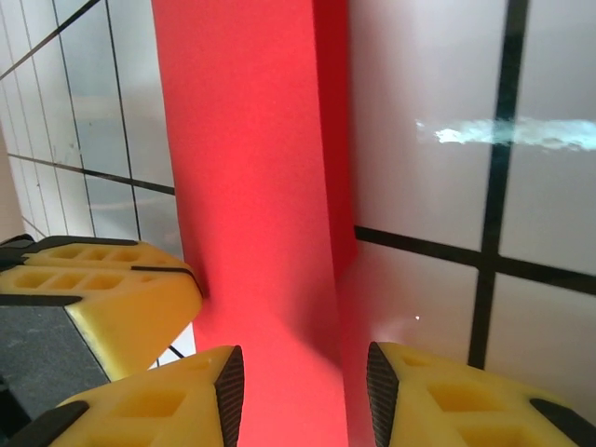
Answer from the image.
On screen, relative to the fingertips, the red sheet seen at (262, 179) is higher.
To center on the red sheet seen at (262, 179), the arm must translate left.
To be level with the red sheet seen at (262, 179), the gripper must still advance 3.4 centimeters.
